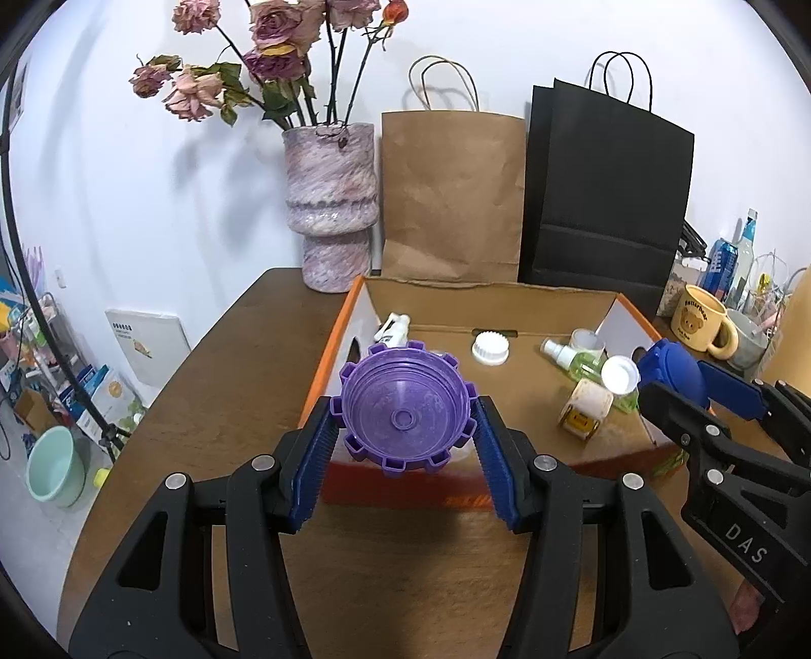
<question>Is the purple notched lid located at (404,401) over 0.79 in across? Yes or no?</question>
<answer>yes</answer>
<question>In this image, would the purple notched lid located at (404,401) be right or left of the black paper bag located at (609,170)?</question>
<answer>left</answer>
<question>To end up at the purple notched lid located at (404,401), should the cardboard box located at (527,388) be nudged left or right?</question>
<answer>left</answer>
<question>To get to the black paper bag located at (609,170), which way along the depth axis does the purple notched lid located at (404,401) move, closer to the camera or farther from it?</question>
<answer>farther</answer>
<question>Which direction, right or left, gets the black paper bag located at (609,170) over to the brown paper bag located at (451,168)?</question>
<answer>left</answer>
